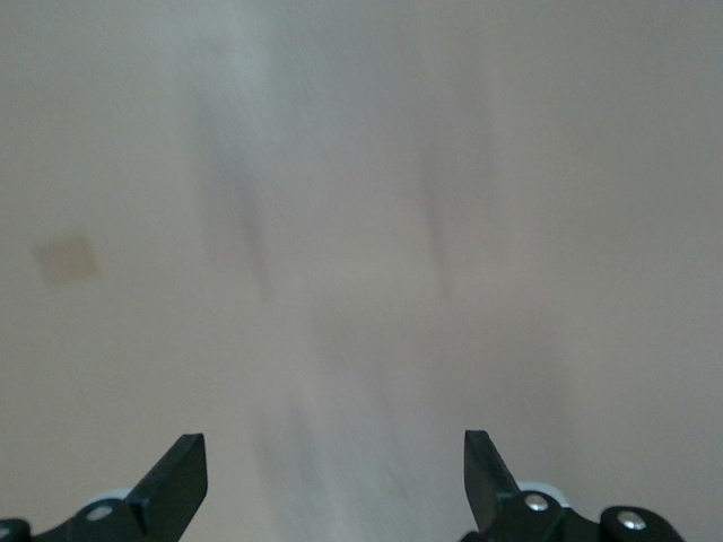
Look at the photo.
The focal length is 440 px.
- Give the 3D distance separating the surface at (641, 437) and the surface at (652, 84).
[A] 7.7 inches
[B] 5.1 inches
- A
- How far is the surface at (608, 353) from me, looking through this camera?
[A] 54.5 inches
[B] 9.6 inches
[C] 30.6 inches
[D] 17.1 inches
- B
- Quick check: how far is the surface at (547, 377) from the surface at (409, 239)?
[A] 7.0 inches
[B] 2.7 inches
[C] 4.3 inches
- C
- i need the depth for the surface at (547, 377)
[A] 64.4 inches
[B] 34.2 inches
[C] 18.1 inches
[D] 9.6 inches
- D
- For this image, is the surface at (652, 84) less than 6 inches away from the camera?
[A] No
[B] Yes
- A
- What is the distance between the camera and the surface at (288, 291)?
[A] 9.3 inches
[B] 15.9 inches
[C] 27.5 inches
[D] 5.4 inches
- A
